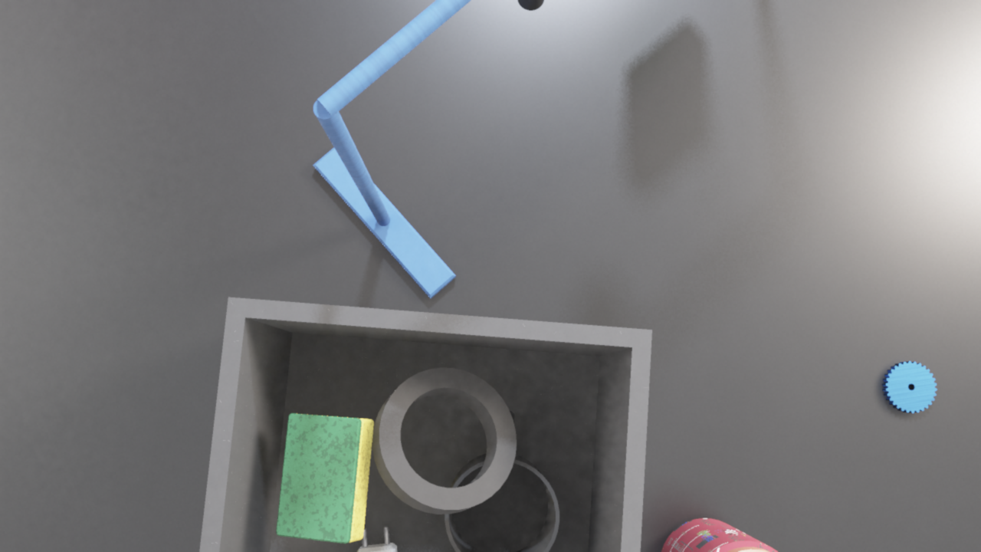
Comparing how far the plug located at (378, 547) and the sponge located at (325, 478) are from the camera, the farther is the plug.
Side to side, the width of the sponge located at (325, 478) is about 6.3 cm.
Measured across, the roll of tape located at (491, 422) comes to 11.1 cm.
